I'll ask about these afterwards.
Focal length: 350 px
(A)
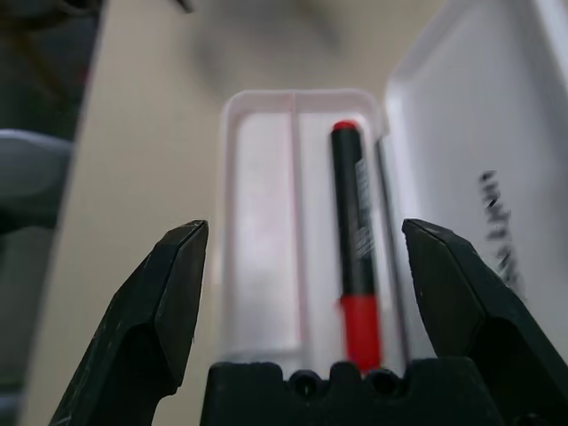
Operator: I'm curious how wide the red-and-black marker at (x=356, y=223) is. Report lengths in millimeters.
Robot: 14 mm
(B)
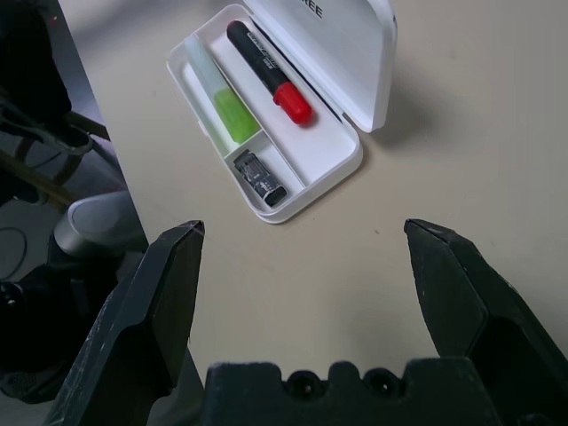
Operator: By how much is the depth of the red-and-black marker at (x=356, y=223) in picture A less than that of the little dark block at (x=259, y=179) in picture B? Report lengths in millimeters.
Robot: 73 mm
